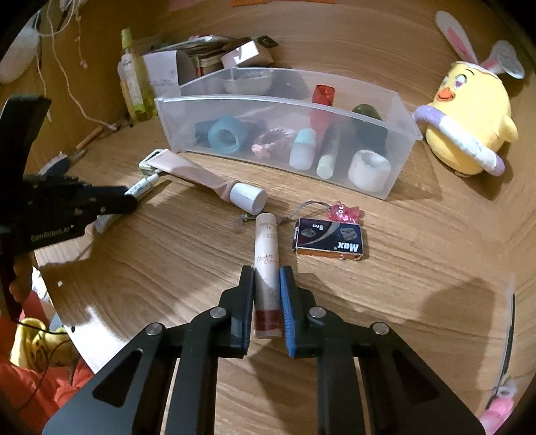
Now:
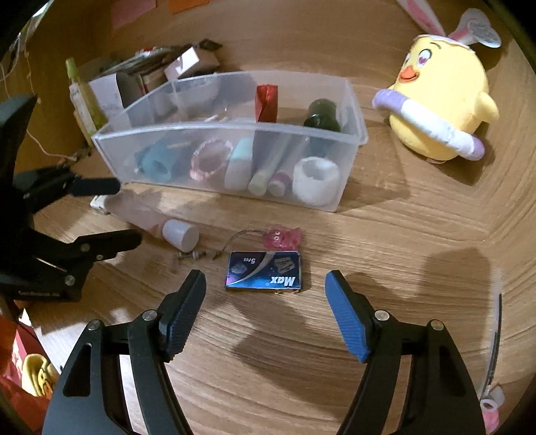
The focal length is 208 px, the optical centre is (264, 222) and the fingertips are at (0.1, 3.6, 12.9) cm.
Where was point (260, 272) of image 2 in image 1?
[327, 238]
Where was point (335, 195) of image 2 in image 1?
[385, 185]
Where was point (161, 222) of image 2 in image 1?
[230, 183]
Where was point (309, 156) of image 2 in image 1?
[365, 149]
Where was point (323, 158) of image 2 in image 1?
[376, 153]
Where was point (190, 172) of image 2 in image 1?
[253, 149]
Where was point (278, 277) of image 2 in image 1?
[344, 243]
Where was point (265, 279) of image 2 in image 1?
[332, 244]
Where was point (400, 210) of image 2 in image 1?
[435, 209]
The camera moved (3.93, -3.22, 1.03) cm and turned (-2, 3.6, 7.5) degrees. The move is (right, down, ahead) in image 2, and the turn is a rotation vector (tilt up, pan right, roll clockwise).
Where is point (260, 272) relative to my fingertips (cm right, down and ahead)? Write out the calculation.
In image 1: (327, 238)
Lens distortion: small
Without the rotation = (327, 238) rotated by (2, -3.6, -7.5) degrees = (314, 223)
Shift in x = 314 - 260 = 54 px
Pixels from centre = 314 - 264 = 50 px
Depth = (focal length * move right - pixels from centre * move ahead) / shift = (208 * 3.93 - 50 * 1.03) / 54 = (817.44 - 51.5) / 54 = 765.94 / 54 = 14.2 cm
Right of the camera = (x - centre x) * depth / focal length = (260 - 264) * 14.2 / 208 = -0.3 cm
Down from the camera = (y - centre y) * depth / focal length = (272 - 222) * 14.2 / 208 = 3.4 cm
From the fingertips = (right, down, depth) - fingertips = (-0.3, 3.4, 14.2) - (0.1, 3.6, 12.9) = (-0.4, -0.2, 1.3) cm
Between the fingers? maybe
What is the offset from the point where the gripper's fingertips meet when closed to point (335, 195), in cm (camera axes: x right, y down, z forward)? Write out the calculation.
In image 1: (385, 185)
Lens distortion: too large to triangulate
Estimated depth ≈ 15.1 cm
Right of the camera ≈ 5.4 cm
Down from the camera ≈ -2.0 cm
From the fingertips = (right, down, depth) - fingertips = (5.4, -2.0, 15.1) - (0.1, 3.6, 12.9) = (5.3, -5.6, 2.2) cm
Between the fingers? no
